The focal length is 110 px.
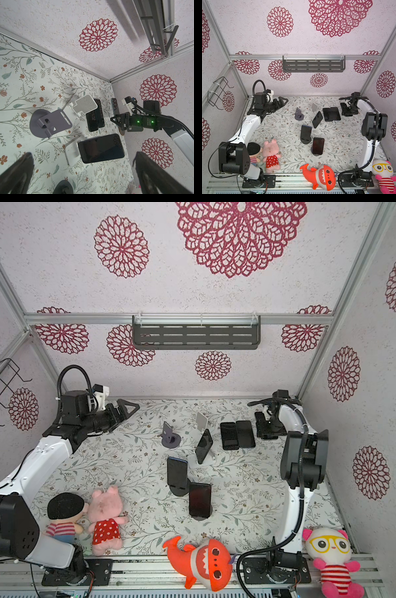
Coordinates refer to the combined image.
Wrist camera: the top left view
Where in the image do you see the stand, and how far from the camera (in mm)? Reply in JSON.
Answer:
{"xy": [58, 121], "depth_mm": 275}

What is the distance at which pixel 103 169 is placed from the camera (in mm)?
511

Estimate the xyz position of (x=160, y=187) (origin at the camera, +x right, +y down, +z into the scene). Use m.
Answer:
(0.038, 0.051, 0.070)

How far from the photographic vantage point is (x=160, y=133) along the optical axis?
744mm

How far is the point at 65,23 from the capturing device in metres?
0.375

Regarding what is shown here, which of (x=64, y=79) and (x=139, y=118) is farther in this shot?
(x=139, y=118)

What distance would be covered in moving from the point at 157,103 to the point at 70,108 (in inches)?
15.45

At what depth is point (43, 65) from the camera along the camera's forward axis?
390 mm

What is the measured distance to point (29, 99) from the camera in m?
0.311

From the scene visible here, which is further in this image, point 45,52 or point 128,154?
point 128,154

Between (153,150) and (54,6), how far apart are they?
0.881 m

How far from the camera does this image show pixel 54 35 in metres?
0.408

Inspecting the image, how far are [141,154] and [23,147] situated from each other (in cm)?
29.9

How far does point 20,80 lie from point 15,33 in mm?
171

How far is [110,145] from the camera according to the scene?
352 millimetres

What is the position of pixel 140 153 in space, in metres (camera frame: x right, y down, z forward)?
(0.034, 0.043, 0.093)

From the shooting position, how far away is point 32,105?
315 millimetres

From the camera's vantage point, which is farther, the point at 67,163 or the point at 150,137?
the point at 150,137
